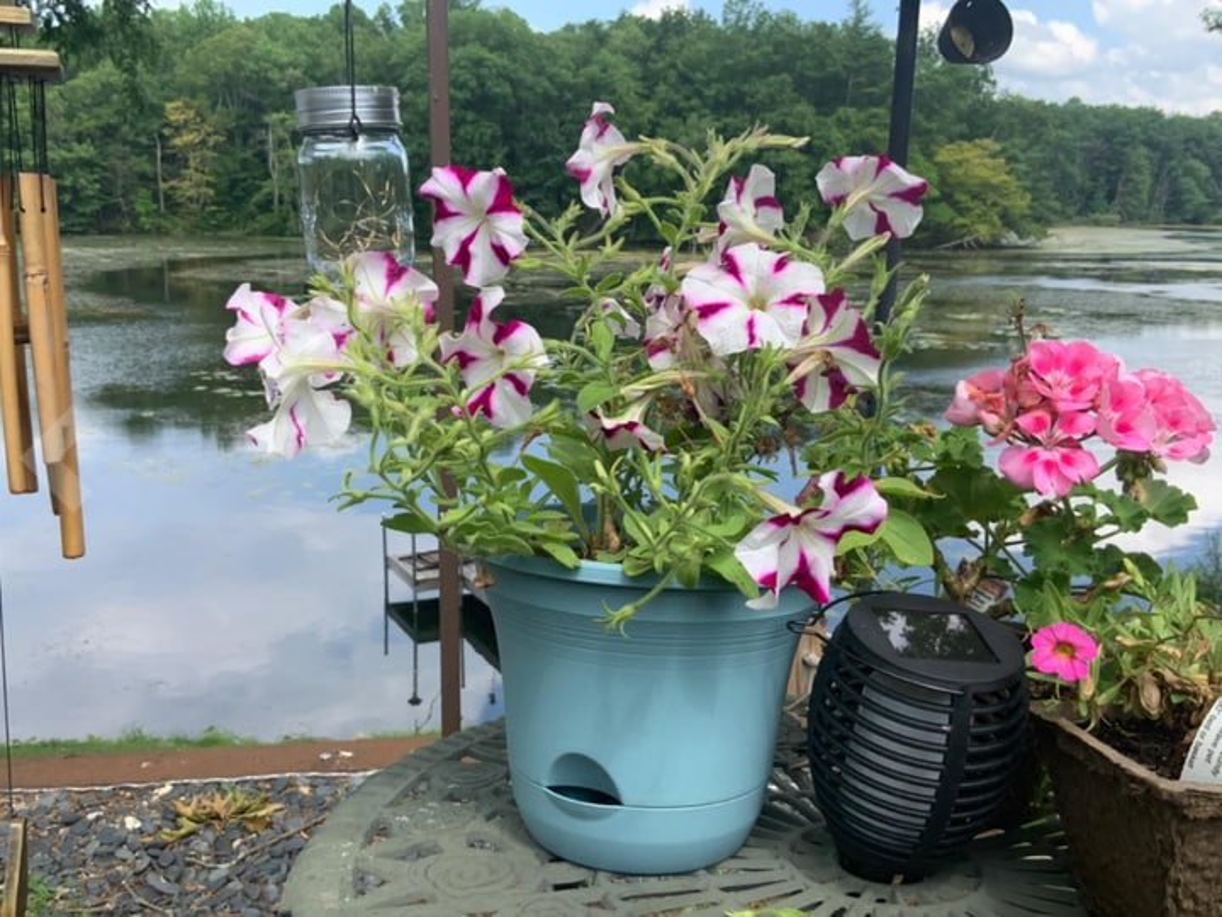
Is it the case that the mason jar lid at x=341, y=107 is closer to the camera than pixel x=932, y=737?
No
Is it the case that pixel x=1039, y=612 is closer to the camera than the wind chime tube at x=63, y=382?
Yes
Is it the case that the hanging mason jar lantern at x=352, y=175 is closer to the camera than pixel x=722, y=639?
No
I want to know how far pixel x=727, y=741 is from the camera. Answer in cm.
Pixel x=727, y=741 sits about 92.2 centimeters away.
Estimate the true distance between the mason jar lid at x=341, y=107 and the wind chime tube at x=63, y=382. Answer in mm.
Straight line: 297 millimeters.
